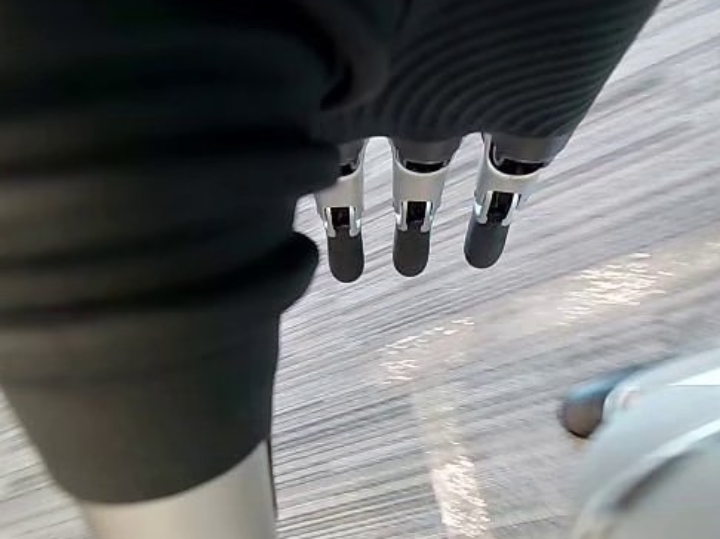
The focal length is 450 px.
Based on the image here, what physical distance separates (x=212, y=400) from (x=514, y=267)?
1.718 ft

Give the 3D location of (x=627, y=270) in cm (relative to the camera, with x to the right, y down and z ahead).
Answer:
(29.9, 0.1, 48.9)

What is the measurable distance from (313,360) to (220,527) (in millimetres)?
572

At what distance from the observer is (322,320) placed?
63.0cm

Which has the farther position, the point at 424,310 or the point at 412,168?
the point at 424,310

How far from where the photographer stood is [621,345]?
1.557ft

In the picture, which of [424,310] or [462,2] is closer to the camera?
[462,2]

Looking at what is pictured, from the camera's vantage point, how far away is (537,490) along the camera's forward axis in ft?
1.56

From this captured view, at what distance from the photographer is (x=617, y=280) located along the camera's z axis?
49.0 centimetres

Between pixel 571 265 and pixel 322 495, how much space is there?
1.420 feet

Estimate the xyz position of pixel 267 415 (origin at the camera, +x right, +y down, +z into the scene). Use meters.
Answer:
(-0.014, 0.022, 0.068)

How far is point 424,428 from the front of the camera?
54.3 centimetres

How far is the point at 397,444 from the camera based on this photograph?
1.812 feet

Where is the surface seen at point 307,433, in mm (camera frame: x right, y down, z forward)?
(-72, 228, 607)

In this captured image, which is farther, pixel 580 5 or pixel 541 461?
pixel 541 461

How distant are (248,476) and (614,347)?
1.681 ft

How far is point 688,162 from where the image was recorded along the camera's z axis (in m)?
0.49

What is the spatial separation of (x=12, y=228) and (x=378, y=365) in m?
0.56

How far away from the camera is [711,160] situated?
0.48m

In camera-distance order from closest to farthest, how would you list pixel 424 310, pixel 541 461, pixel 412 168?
pixel 412 168, pixel 541 461, pixel 424 310

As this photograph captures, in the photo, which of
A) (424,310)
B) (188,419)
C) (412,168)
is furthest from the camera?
(424,310)

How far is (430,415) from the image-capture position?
0.54 metres

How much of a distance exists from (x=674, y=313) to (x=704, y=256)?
0.07m
